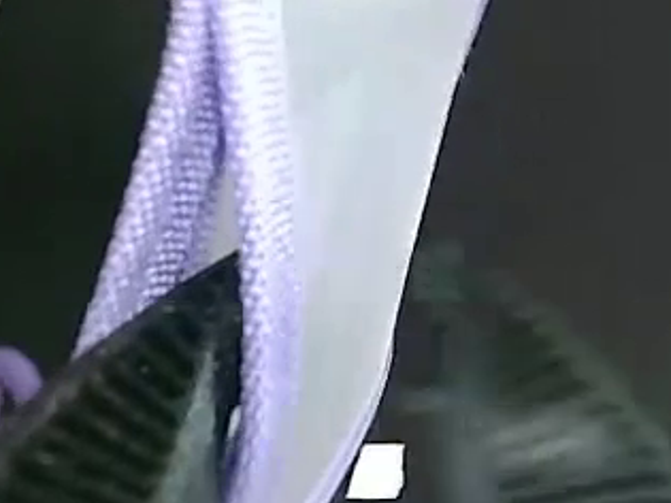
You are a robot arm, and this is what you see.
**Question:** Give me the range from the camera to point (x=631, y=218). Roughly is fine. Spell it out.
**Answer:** Forty-seven centimetres.

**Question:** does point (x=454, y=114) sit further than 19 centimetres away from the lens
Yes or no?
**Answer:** Yes.

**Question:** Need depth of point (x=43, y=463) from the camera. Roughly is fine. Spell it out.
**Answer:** Ten centimetres.

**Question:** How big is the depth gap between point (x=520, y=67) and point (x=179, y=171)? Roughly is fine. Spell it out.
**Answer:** Twenty-nine centimetres.

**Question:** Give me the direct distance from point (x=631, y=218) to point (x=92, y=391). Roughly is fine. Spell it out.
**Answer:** Forty centimetres.

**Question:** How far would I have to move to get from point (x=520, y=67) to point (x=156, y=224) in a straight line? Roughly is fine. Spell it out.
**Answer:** Thirty-one centimetres.

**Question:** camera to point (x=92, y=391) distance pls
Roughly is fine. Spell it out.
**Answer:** Eleven centimetres.

